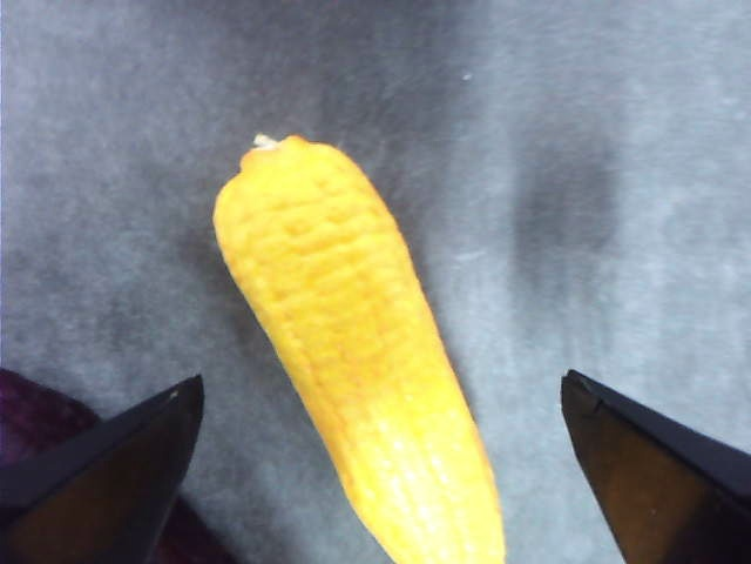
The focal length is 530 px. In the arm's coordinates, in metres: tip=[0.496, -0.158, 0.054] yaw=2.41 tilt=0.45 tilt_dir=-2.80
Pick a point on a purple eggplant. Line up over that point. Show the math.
Purple eggplant: at (40, 417)
Spot straight below the gripper: (384, 390)
Error right in the picture ≈ -0.084 m
Error up in the picture ≈ -0.007 m
Picture right, in the arm's axes = (cos(yaw), sin(yaw)) = (cos(2.41), sin(2.41)) = (-0.744, 0.668)
Picture up, in the arm's axes = (-sin(yaw), cos(yaw)) = (-0.668, -0.744)
Move = error right × picture right + error up × picture up = -0.084 × (-0.744, 0.668) + (-0.007) × (-0.668, -0.744) = (0.067, -0.051) m
Goal = tip + move = (0.496, -0.158) + (0.067, -0.051) = (0.563, -0.209) m
Distance to move = √(0.067² + (-0.051)²) = 0.084 m
Lined up to begin with (within 0.02 m)? 0.084 ≥ 0.02, so no
